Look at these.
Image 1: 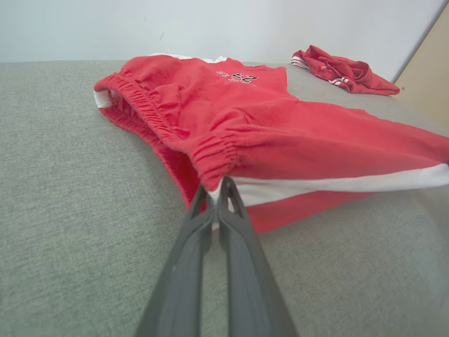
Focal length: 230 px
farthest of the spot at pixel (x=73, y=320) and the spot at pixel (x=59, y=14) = the spot at pixel (x=59, y=14)
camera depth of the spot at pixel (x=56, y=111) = 19.9 centimetres
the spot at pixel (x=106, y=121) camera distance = 20.4 centimetres
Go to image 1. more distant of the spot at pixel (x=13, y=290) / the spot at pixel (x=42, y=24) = the spot at pixel (x=42, y=24)
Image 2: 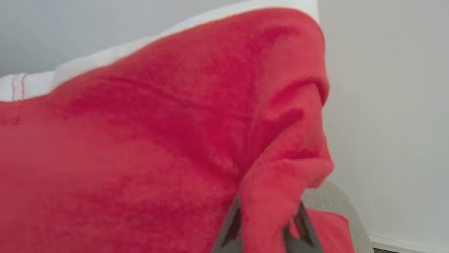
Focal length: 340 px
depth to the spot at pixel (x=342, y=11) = 33.3 centimetres
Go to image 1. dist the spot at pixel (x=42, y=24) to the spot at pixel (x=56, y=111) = 32.0 centimetres
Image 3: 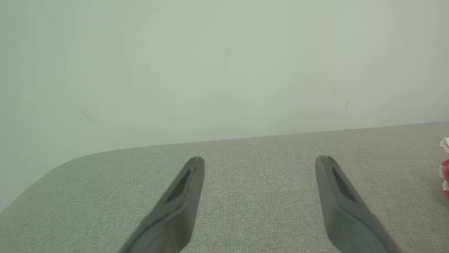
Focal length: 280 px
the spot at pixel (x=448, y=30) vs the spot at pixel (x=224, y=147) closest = the spot at pixel (x=224, y=147)
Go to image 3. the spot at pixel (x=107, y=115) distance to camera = 63.7 centimetres
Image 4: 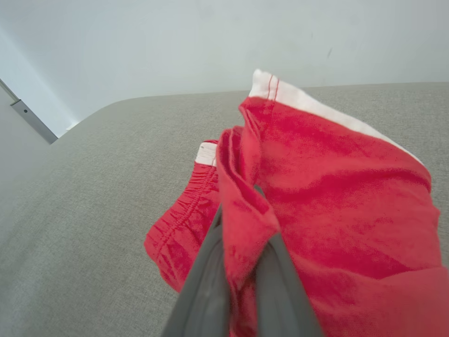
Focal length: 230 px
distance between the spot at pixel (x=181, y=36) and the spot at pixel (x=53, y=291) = 54.5 centimetres
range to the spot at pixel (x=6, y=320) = 21.5 centimetres
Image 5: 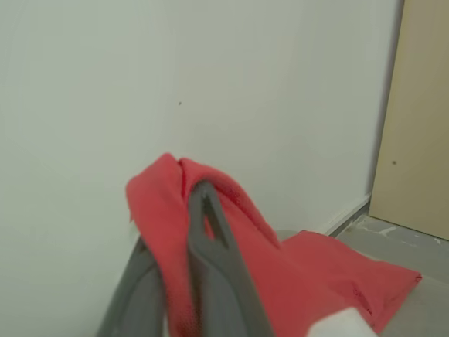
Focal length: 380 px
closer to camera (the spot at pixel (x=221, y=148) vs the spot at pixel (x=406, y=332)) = the spot at pixel (x=406, y=332)
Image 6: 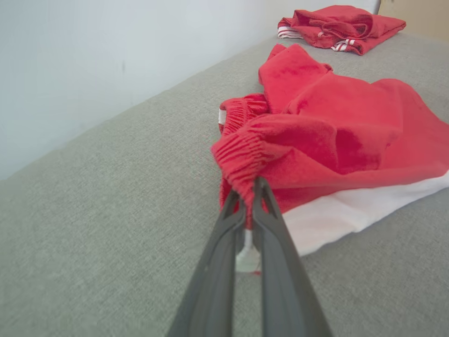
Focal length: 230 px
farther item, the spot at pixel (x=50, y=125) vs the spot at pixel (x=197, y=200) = the spot at pixel (x=50, y=125)
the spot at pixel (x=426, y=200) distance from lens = 17.9 centimetres
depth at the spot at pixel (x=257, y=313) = 14.3 centimetres
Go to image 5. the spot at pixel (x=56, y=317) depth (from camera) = 46.6 centimetres
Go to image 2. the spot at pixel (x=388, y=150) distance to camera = 47.2 centimetres
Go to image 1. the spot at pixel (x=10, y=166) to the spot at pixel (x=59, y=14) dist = 38.7 centimetres
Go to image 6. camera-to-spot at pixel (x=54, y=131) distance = 40.5 centimetres
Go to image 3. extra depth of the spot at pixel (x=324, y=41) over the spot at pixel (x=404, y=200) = 29.7 centimetres
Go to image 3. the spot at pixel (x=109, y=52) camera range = 59.1 centimetres
